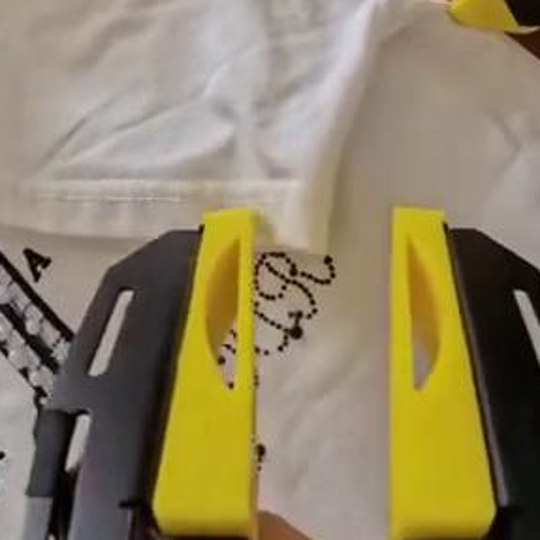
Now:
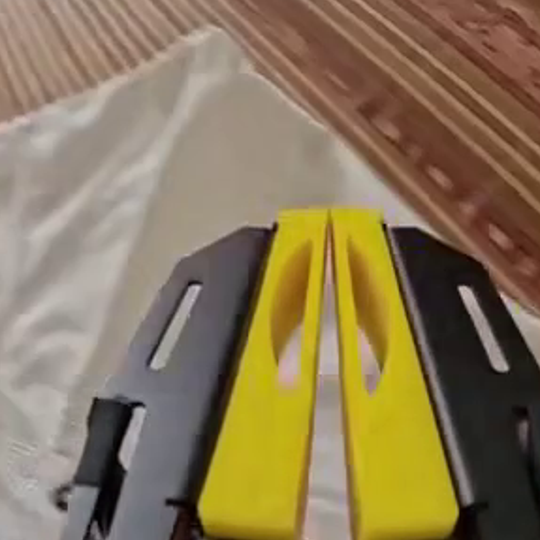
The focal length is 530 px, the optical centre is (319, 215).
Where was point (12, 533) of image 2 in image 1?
out of view
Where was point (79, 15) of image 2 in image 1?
out of view
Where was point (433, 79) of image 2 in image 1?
out of view
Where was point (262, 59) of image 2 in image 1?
out of view
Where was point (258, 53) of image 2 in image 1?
out of view
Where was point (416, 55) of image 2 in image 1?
out of view
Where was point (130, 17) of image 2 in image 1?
out of view
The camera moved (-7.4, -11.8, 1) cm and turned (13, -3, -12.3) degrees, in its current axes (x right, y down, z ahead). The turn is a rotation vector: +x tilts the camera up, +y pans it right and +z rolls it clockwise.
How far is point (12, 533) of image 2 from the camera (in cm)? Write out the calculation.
Same point in image 1: out of view, so can't triangulate
Depth by eye ≈ 25.6 cm
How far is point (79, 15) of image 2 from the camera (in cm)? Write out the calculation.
Same point in image 1: out of view, so can't triangulate
Depth by eye ≈ 44.7 cm
